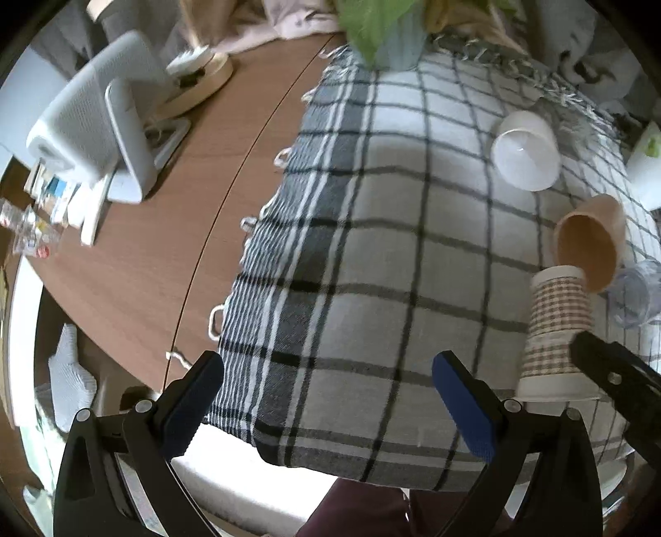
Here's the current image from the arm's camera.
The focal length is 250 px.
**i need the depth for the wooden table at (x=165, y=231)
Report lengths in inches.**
~8.8 inches

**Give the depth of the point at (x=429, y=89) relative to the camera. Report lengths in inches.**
~9.3 inches

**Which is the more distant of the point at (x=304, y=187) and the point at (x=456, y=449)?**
the point at (x=304, y=187)

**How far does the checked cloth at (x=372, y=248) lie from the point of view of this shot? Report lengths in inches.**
~7.4 inches

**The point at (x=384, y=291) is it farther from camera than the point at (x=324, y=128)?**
no

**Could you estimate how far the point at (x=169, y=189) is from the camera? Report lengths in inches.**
~9.5 inches

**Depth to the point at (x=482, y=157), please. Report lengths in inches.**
~7.9 inches

